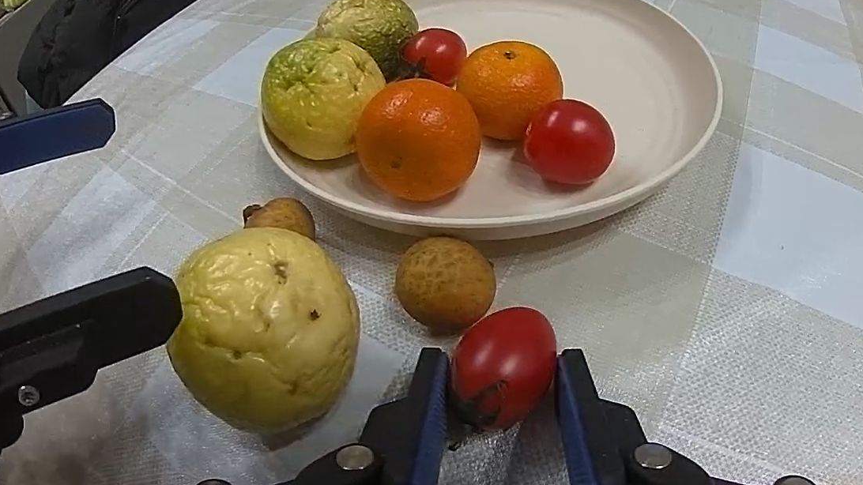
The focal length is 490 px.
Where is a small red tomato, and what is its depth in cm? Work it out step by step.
Pixel: (506, 359)
Opposite edges: (499, 428), (507, 309)
Size in the image = sqrt((507 - 499)^2 + (428 - 309)^2) = 119 px
Real size ≈ 3.0 cm
Depth = focal length * real size / size in the image = 490 * 3.0 / 119 = 12.4 cm
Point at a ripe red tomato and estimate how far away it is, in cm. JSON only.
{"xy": [435, 52], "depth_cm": 20.5}
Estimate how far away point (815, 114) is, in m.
0.214
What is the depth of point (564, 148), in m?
0.159
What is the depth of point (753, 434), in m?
0.120
